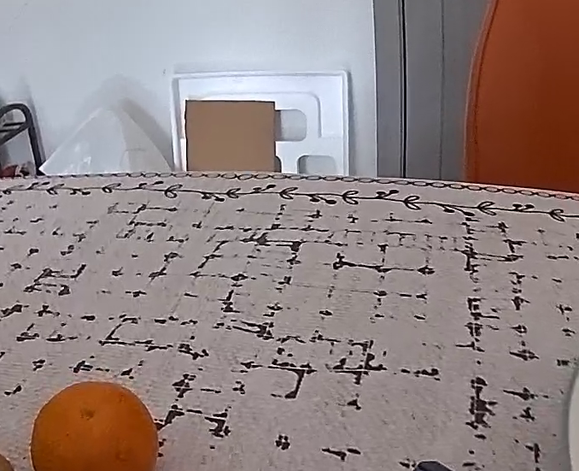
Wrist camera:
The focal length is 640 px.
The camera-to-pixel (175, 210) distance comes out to 15.3 inches.
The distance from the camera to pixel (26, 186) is 17.6 inches.
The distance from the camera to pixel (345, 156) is 65.0 inches.
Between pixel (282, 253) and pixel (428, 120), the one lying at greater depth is pixel (428, 120).
